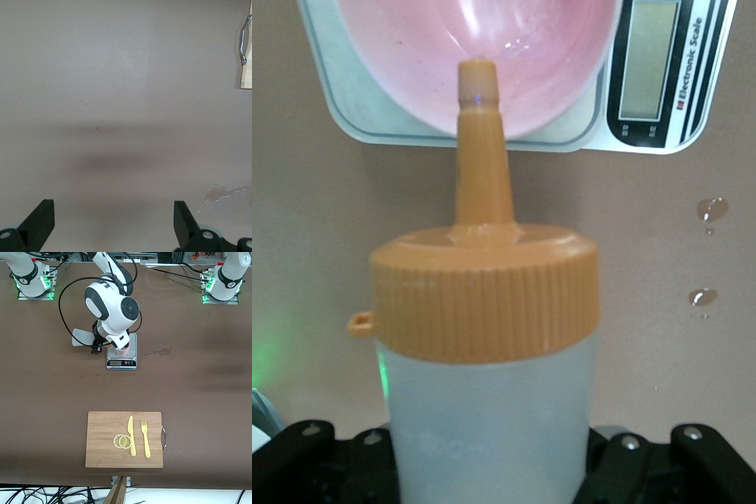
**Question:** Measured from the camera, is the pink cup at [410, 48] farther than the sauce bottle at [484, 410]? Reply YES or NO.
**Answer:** YES

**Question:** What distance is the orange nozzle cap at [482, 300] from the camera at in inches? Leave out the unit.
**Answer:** 2.6

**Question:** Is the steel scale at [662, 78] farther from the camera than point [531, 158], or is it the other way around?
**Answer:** point [531, 158]

